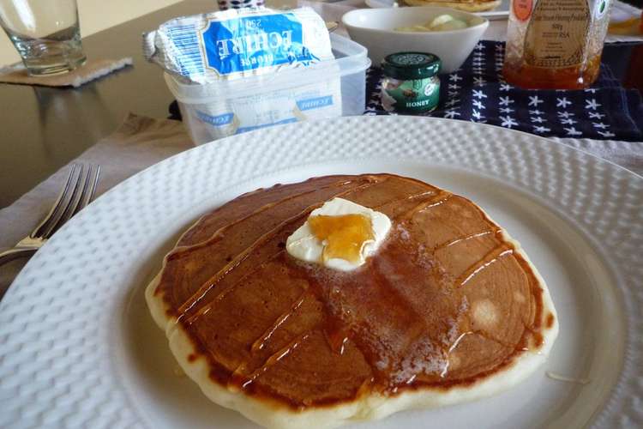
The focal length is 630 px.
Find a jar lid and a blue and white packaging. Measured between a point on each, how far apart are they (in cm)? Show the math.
Jar lid: pixel (411, 65), depth ≈ 49.0 cm
Blue and white packaging: pixel (237, 44), depth ≈ 44.8 cm
Gap across the image ≈ 12.9 cm
Depth gap = 49.0 - 44.8 = 4.2 cm
Total distance = √(gap across the image² + depth gap²) = √(12.9² + 4.2²) = 13.6 cm
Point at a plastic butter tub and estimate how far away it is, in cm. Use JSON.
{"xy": [276, 96], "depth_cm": 46.7}
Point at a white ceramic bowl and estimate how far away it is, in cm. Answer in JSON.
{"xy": [422, 42], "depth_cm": 54.6}
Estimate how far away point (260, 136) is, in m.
0.442
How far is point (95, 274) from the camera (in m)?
0.353
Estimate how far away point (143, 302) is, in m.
0.356
